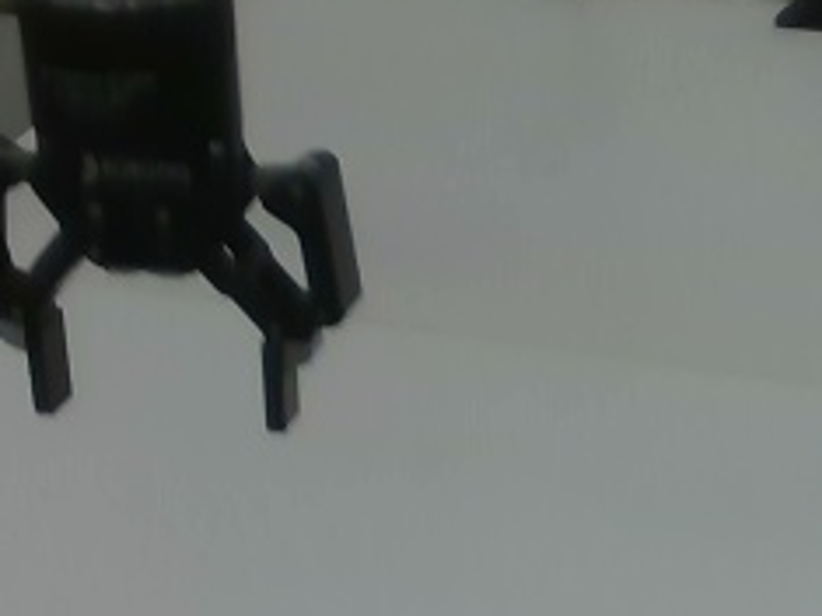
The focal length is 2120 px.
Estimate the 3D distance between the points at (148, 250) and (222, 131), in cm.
5.6
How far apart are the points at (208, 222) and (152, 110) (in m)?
0.053
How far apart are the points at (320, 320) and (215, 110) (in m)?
0.084
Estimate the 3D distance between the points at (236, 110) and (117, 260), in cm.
7.4
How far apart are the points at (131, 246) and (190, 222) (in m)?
0.031
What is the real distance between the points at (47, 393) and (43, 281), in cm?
4.9
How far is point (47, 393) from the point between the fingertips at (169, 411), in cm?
4.7
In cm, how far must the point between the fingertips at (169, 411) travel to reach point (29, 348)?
5.7
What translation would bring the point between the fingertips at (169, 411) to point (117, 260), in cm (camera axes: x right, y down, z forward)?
-1.3, -5.4, -3.6
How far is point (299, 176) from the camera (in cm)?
74.7
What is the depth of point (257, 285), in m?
0.769
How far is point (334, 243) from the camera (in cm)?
76.6
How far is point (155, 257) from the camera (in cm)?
77.4
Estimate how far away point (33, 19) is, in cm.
72.5
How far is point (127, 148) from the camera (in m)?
0.730
